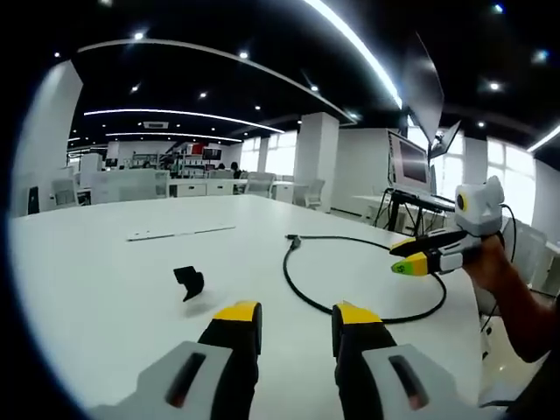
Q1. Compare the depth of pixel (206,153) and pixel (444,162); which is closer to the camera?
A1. pixel (444,162)

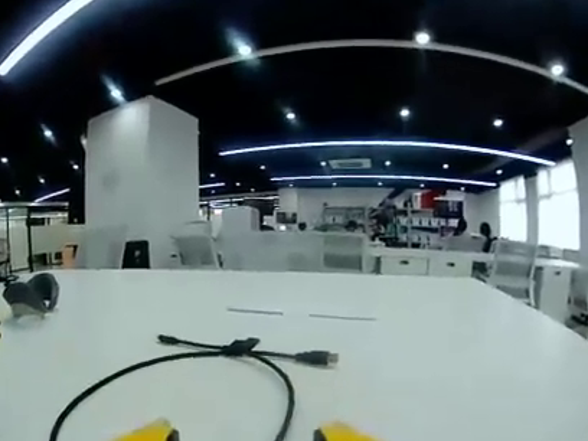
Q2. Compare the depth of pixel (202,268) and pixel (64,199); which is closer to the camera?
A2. pixel (202,268)

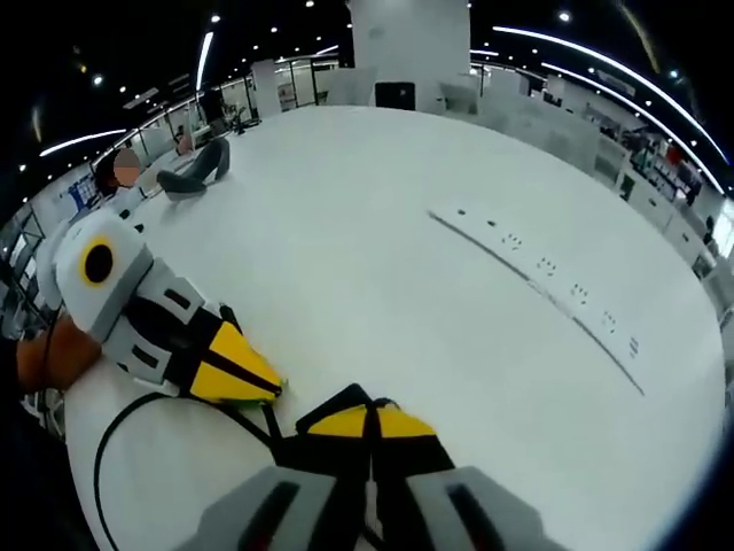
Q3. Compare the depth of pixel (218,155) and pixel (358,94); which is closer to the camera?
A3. pixel (218,155)

